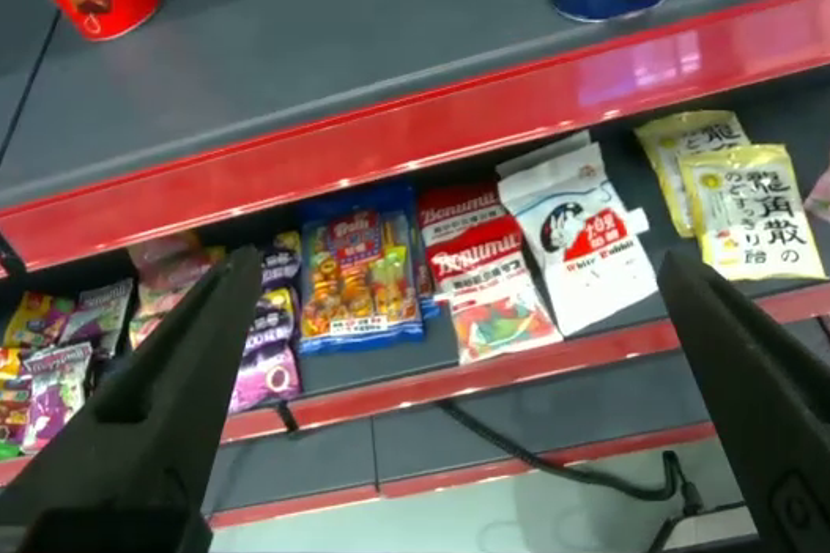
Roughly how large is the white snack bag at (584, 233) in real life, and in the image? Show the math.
True size ≈ 20.8 cm
Edge pixels: (551, 161), (619, 310)
Size in pixels = sqrt((619 - 551)^2 + (310 - 161)^2) = 164 px
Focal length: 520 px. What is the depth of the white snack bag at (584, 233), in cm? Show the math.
Depth = focal length * true size / size in pixels = 520 * 20.8 / 164 = 66.0 cm
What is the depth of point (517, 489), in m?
1.028
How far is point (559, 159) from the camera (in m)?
0.664
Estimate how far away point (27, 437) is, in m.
0.711
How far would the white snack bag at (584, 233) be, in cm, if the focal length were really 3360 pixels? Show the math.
Depth = focal length * true size / size in pixels = 3360 * 20.8 / 164 = 426.1 cm
